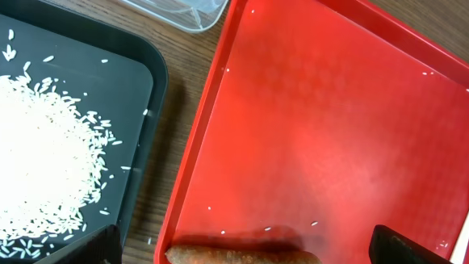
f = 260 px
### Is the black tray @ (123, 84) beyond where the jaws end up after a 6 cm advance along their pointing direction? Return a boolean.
True

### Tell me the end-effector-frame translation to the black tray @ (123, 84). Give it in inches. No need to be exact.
4 left / 1 up / 5 forward

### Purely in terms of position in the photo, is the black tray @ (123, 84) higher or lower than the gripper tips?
Higher

